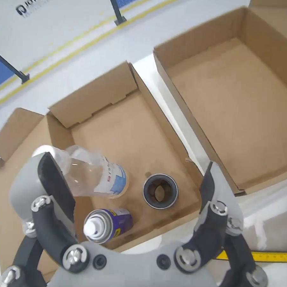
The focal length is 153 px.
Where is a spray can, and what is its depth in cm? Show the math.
Location: (107, 222)
Opposite edges: (108, 209), (108, 240)
Span in the image = 240 - 209 = 31 px
Actual span ≈ 3.8 cm
Distance from the camera = focal length · actual span / span in the image = 153 · 3.8 / 31 = 18.8 cm
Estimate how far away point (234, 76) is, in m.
0.309
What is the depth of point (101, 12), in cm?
175.7
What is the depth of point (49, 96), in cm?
175.9
